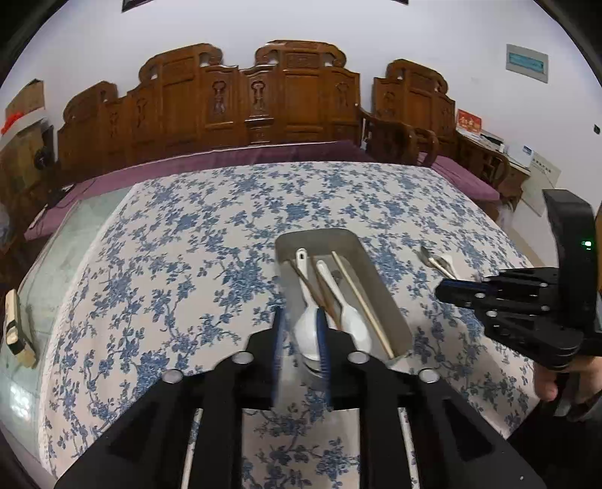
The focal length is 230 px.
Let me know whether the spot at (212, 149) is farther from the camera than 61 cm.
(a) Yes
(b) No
a
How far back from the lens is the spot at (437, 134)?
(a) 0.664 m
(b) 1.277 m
b
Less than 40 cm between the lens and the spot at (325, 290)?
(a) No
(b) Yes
b
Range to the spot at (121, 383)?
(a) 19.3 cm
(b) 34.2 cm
a
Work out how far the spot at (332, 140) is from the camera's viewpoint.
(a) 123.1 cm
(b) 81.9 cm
a
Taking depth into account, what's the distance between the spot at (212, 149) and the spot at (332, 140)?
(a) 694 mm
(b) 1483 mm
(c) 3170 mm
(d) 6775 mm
a
